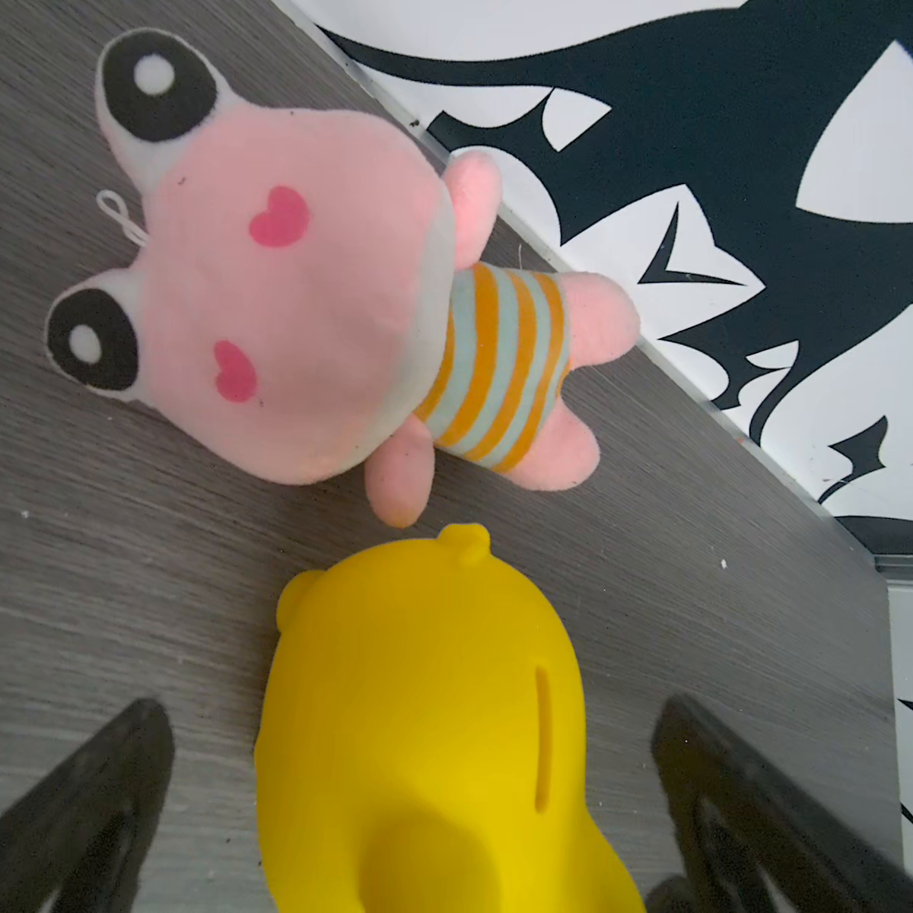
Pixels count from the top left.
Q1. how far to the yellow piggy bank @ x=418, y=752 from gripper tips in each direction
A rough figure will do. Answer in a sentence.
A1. Measured from the fingertips in the gripper frame, the yellow piggy bank @ x=418, y=752 lies 3 mm right, 21 mm down and 9 mm forward.

